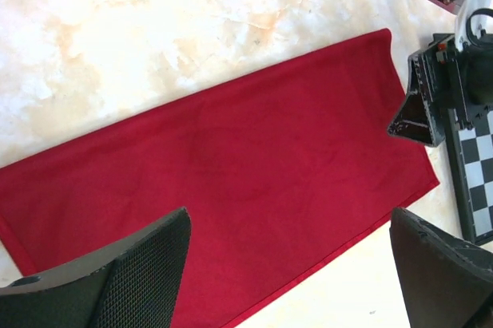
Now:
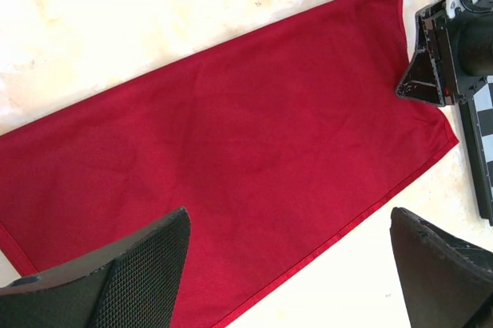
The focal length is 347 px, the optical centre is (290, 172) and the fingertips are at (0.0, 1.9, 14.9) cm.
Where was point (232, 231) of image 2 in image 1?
[223, 253]
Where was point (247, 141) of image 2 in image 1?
[242, 172]
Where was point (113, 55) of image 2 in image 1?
[125, 90]
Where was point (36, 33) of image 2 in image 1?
[58, 71]
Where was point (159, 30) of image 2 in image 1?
[167, 69]
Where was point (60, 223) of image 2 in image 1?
[69, 239]
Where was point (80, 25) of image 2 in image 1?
[97, 64]
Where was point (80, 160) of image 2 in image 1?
[90, 184]
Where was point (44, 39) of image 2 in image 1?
[64, 76]
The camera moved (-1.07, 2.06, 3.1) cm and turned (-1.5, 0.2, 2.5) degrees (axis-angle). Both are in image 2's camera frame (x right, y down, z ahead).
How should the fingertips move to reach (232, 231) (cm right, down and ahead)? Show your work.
Match in image 1: (223, 253)
Lens distortion: small
With the camera's turn undone = (223, 253) rotated by (1.5, -0.2, -2.5) degrees = (226, 246)
Parallax in y = 246 - 231 = 15 px
Pixels from centre = 246 - 172 = 74 px
Depth = (focal length × move down - pixels from centre × move ahead) / parallax = (347 × 2.06 - 74 × 3.1) / 15 = (714.82 - 229.4) / 15 = 485.42 / 15 = 32.4 cm
Right of the camera = (x - centre x) × depth / focal length = (232 - 290) × 32.4 / 347 = -5.4 cm
Down from the camera = (y - centre y) × depth / focal length = (231 - 172) × 32.4 / 347 = 5.5 cm
From the fingertips = (right, down, depth) - fingertips = (-5.4, 5.5, 32.4) - (0.0, 1.9, 14.9) = (-5.4, 3.6, 17.5) cm
Between the fingers? no
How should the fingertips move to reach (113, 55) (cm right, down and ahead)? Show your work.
Match in image 1: (125, 90)
Lens distortion: small
With the camera's turn undone = (125, 90) rotated by (1.5, -0.2, -2.5) degrees = (119, 88)
Parallax in y = 88 - 55 = 33 px
Pixels from centre = 88 - 172 = -84 px
Depth = (focal length × move down - pixels from centre × move ahead) / parallax = (347 × 2.06 - (-84) × 3.1) / 33 = (714.82 - (-260.4)) / 33 = 975.22 / 33 = 29.6 cm
Right of the camera ≈ -15.3 cm
Down from the camera ≈ -10.1 cm
From the fingertips = (right, down, depth) - fingertips = (-15.3, -10.1, 29.6) - (0.0, 1.9, 14.9) = (-15.3, -12.0, 14.7) cm
Between the fingers? no
